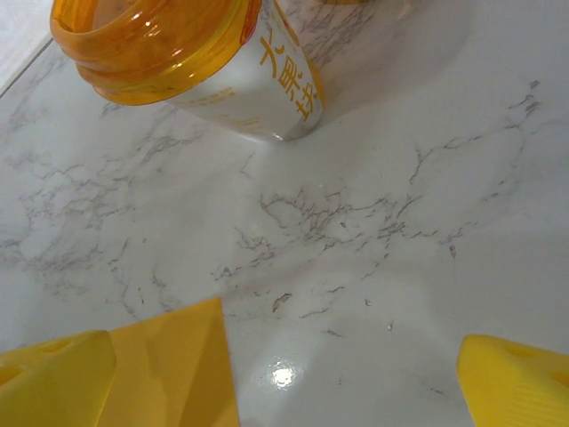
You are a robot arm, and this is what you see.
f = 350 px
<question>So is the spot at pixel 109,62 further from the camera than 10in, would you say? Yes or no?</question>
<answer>No.</answer>
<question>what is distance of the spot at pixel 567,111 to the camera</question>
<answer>Roughly 5.6in.</answer>
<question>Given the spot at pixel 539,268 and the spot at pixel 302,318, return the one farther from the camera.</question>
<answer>The spot at pixel 302,318.</answer>
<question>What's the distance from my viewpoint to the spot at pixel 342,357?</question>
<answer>Roughly 6.7in.</answer>
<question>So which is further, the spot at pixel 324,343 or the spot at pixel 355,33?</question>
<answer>The spot at pixel 355,33.</answer>
